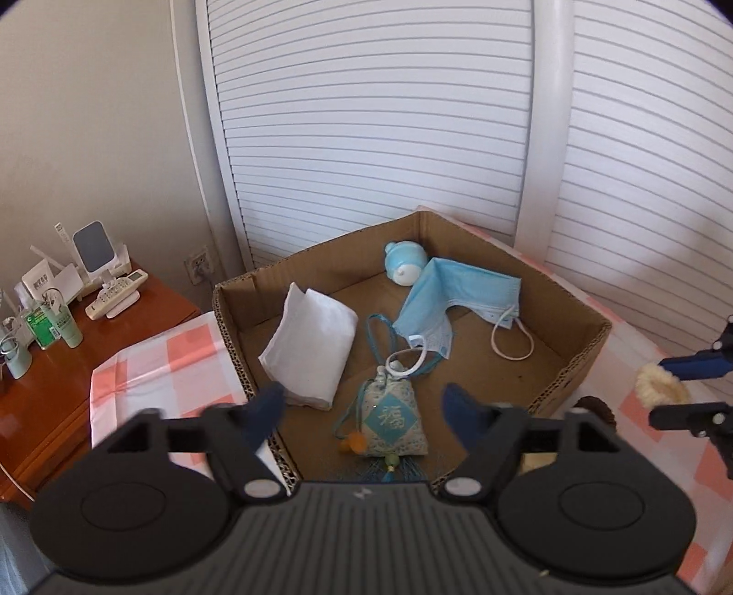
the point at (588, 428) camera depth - 7.6 cm
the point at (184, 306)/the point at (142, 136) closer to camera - the point at (184, 306)
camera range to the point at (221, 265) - 98.8 cm
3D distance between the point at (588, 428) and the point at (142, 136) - 92.8 cm
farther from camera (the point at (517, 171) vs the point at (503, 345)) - the point at (517, 171)
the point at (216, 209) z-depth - 88.5 cm
